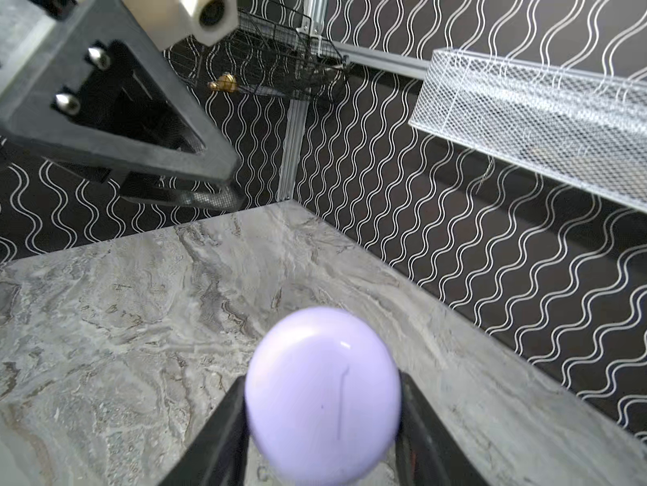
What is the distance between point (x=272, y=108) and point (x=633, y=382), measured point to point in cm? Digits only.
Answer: 89.0
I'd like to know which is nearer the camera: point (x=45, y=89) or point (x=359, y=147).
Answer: point (x=45, y=89)
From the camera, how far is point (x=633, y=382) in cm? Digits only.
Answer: 45.7
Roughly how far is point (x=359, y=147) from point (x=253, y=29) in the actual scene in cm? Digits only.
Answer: 33.7
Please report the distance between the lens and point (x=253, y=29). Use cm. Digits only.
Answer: 56.6
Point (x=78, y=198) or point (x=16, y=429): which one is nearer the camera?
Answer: point (x=16, y=429)
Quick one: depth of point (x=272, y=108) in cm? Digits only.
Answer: 72.2
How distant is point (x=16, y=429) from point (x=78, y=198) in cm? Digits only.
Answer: 37.2
